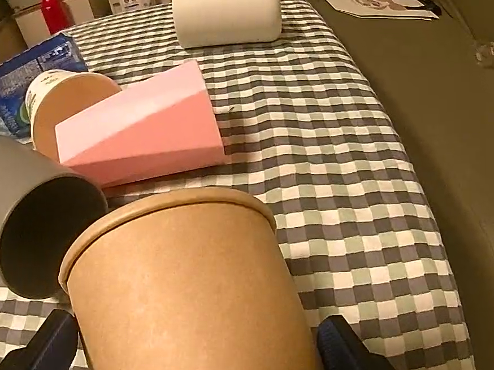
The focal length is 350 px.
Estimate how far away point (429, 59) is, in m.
0.608
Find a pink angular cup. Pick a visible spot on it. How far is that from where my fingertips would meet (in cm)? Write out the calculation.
Where the fingertips would meet: at (201, 317), depth ≈ 12.9 cm
Pink angular cup: at (142, 130), depth ≈ 18.4 cm
Ahead = object depth − fingertip depth = 18.4 − 12.9 = 5.5 cm
Right of the fingertips ≈ -3.1 cm
Down from the fingertips ≈ -8.6 cm
Total distance = √(ahead² + right² + down²) = √(5.5² + (-3.1)² + (-8.6)²) = 10.7 cm
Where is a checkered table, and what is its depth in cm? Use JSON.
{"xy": [346, 204], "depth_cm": 18.6}
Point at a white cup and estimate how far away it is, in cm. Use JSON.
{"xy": [227, 12], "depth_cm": 28.1}
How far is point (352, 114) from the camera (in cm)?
23.3
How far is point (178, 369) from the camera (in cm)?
7.9
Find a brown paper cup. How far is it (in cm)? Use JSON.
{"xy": [199, 339], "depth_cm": 8.1}
